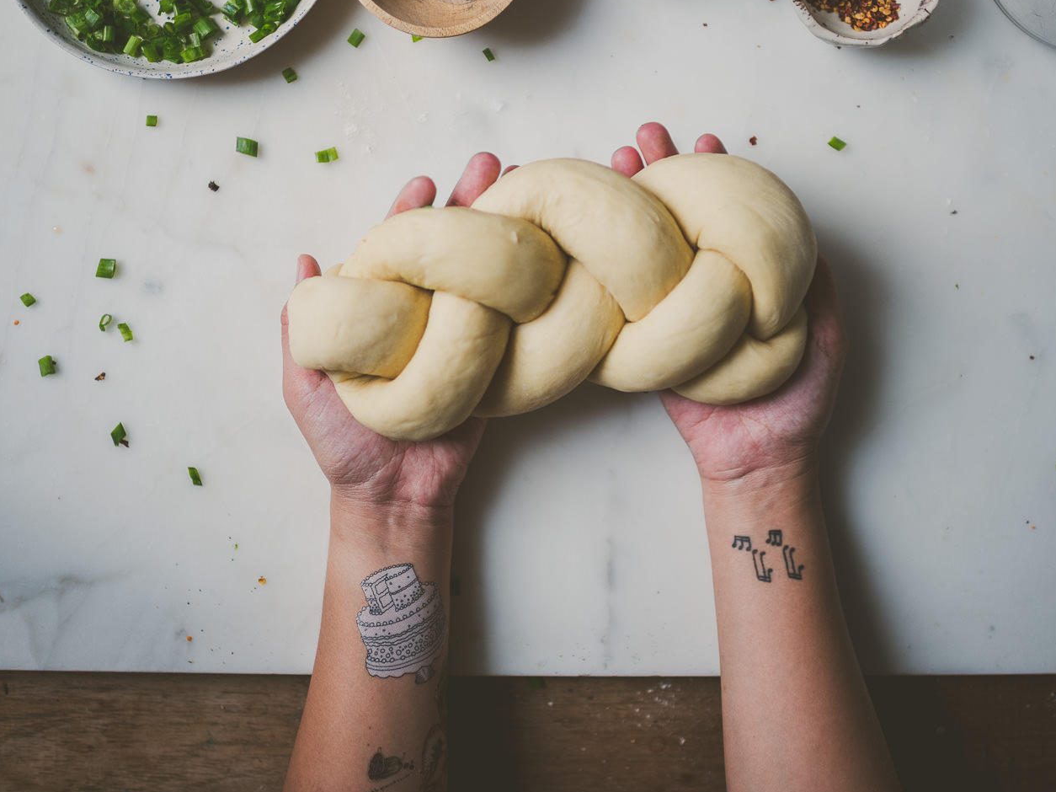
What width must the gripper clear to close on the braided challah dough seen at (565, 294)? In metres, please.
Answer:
0.11 m
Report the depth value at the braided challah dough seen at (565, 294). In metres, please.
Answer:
0.42 m
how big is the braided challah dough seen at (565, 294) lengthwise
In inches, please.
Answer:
10 in
